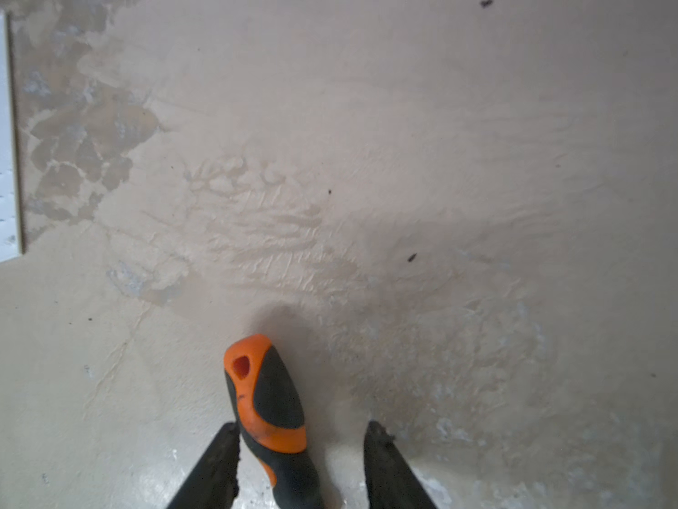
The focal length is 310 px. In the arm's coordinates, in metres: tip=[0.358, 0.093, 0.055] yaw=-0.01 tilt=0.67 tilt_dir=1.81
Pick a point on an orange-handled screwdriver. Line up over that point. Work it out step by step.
Orange-handled screwdriver: at (265, 399)
Going straight down, the gripper lands at: (315, 410)
Gap right in the image ≈ -0.014 m
Gap up in the image ≈ 0.009 m
Image right, in the arm's axes = (cos(yaw), sin(yaw)) = (cos(-0.01), sin(-0.01)) = (1.000, -0.010)
Image up, in the arm's axes = (-sin(yaw), cos(yaw)) = (0.010, 1.000)
Move = gap right × image right + gap up × image up = -0.014 × (1.000, -0.010) + 0.009 × (0.010, 1.000) = (-0.014, 0.009) m
New position = tip + move = (0.358, 0.093) + (-0.014, 0.009) = (0.344, 0.102) m
Length of the move = √((-0.014)² + 0.009²) = 0.017 m
Lined up before the move (within 0.02 m)? 0.017 < 0.02, so yes
